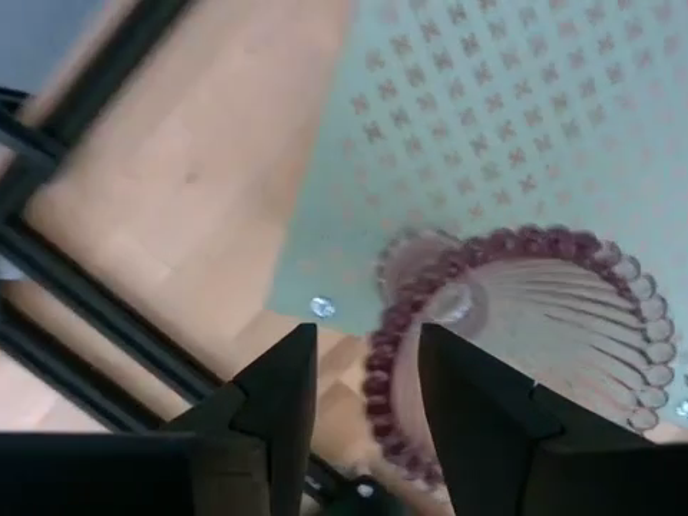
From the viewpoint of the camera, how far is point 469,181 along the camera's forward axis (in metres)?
0.191

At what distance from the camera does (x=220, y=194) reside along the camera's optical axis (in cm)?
31.4

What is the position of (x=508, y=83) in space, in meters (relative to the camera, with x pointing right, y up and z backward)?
(0.064, 0.068, -0.183)

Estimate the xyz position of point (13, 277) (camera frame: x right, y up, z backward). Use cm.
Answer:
(-22.1, -1.3, -29.8)

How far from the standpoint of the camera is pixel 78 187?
0.305 m

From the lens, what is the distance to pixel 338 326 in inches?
7.77

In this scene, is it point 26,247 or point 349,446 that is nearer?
point 26,247

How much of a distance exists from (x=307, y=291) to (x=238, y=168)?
0.151 meters

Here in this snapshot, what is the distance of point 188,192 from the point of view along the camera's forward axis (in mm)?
312

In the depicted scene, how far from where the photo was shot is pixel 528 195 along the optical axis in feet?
0.639

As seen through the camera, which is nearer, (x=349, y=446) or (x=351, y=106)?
(x=351, y=106)

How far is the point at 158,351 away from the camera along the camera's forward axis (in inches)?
12.66

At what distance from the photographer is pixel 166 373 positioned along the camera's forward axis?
32.6cm

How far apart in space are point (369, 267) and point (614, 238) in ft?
0.348

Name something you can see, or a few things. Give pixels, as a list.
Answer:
- pink stemmed holder (513,337)

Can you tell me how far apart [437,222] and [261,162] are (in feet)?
0.521

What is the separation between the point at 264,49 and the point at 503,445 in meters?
0.288

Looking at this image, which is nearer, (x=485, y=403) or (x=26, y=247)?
(x=485, y=403)
